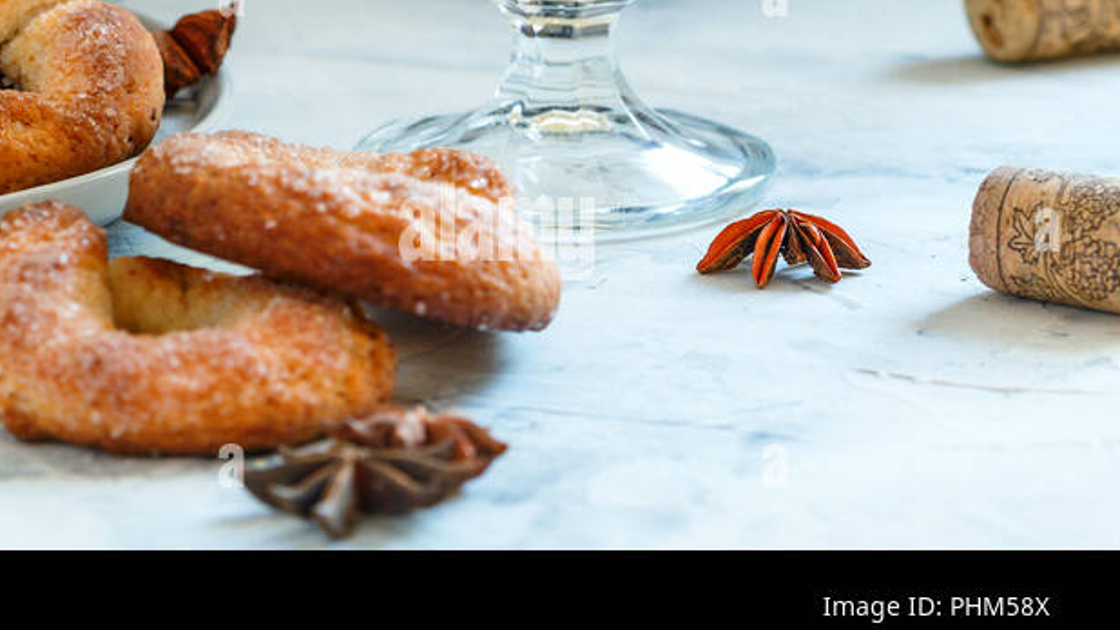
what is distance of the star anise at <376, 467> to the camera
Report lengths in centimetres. That's 56.8 cm.
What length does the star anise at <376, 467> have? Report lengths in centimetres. around 3.3 cm
